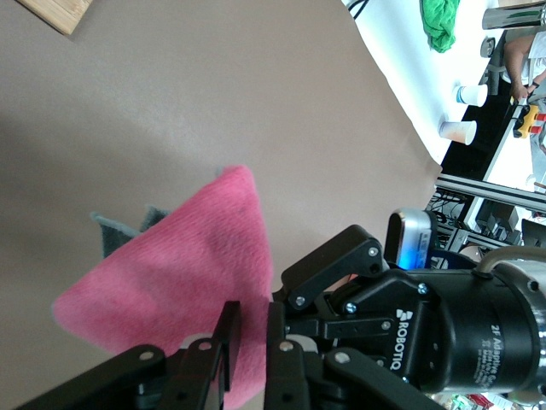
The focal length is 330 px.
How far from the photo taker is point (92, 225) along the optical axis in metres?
0.434

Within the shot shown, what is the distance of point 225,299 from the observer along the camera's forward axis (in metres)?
0.163

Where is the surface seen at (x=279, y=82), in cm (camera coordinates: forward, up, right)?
(57.4, 21.9, 0.6)

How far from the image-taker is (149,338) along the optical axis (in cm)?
16.7

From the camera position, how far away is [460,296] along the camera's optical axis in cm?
18.6

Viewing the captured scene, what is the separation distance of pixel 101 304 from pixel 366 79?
0.722 m

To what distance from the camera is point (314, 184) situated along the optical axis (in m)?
0.716

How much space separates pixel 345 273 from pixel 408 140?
0.867 metres

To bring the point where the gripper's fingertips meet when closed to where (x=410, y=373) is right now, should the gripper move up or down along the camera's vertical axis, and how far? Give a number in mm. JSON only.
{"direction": "down", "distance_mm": 33}

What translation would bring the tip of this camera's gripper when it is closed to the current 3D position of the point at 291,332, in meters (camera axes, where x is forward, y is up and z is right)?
(0.010, -0.003, 0.019)

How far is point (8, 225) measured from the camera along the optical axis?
14.71 inches

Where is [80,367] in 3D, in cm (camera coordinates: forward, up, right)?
(47.8, -23.2, -28.5)

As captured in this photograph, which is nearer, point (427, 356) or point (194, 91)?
point (427, 356)

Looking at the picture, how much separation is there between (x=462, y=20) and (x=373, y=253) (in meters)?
1.081

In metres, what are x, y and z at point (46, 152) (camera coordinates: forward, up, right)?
(0.377, 0.065, -0.264)

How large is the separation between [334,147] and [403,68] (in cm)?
30.4

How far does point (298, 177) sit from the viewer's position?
67.6cm

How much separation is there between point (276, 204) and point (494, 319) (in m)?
0.497

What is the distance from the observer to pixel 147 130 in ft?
1.464

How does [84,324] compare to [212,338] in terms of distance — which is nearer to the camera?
[212,338]

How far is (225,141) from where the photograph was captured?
53.5cm

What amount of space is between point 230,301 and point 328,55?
59.7 centimetres

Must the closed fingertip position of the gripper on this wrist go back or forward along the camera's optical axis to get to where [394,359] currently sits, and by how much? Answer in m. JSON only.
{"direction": "forward", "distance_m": 0.023}

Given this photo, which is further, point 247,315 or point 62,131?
point 62,131

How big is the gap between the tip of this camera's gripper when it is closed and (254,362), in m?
0.016

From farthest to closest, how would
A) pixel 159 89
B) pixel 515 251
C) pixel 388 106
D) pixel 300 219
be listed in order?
pixel 388 106 > pixel 300 219 > pixel 159 89 > pixel 515 251

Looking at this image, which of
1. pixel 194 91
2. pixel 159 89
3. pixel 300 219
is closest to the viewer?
pixel 159 89
